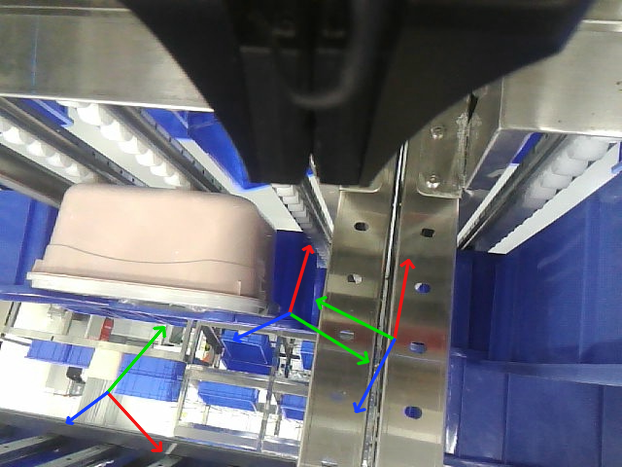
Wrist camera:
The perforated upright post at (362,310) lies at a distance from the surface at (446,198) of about 11.8cm.
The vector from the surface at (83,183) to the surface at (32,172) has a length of 11.5cm.
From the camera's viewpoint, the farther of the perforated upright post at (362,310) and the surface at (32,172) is the surface at (32,172).
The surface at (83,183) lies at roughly 67.5cm from the camera.
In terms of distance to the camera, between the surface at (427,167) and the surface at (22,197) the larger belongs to the surface at (22,197).
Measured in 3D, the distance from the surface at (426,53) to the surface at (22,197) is 91.1cm.
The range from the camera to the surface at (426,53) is 6.3cm.
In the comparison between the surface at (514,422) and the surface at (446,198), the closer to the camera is the surface at (446,198).
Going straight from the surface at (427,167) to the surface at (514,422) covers 55.3cm.
